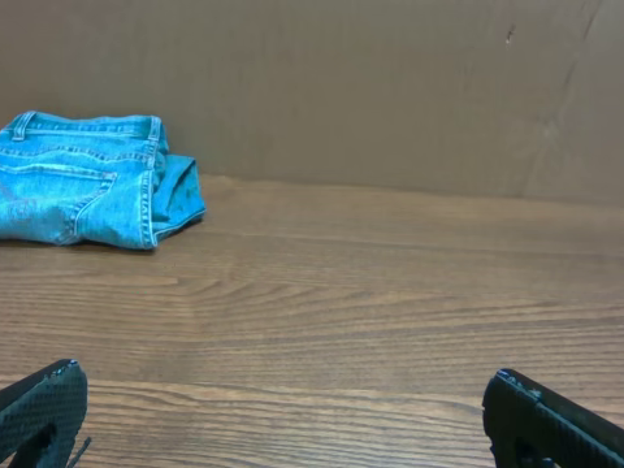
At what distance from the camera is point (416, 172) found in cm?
62.2

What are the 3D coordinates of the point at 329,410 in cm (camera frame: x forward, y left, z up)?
(28.6, -1.2, -11.9)

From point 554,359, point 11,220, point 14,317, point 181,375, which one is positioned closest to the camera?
point 181,375

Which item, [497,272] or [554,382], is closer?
[554,382]

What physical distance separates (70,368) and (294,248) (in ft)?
1.229

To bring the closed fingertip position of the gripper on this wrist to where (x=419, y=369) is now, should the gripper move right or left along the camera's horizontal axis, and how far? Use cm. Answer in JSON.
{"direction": "right", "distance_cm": 8.8}

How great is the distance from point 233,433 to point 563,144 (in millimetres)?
594

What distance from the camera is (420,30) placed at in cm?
52.3

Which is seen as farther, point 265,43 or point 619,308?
point 265,43

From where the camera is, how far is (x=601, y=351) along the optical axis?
372 millimetres

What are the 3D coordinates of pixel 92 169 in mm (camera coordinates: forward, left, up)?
(453, 243, 71)

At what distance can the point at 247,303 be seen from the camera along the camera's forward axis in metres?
0.370

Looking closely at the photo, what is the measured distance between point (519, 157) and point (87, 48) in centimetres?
60.2

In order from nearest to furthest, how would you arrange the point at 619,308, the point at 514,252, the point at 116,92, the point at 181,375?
the point at 181,375 → the point at 619,308 → the point at 514,252 → the point at 116,92

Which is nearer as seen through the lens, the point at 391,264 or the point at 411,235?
the point at 391,264

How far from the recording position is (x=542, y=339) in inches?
14.89

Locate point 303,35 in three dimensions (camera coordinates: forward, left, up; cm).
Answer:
(51.8, 1.1, 24.3)

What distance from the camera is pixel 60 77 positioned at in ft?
1.735

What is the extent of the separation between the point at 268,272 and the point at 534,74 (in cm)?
43.7

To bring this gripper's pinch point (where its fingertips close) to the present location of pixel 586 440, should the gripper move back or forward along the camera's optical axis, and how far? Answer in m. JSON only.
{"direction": "back", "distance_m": 0.028}

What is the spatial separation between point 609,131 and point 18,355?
2.424 ft

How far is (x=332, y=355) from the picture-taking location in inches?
13.02

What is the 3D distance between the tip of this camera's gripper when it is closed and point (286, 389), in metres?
0.216

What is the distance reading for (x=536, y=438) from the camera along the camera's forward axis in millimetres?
80

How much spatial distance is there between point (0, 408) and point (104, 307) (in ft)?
0.999

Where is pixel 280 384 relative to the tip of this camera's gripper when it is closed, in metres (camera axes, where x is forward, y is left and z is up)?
(0.205, 0.017, -0.073)

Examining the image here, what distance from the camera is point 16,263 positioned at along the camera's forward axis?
380 millimetres
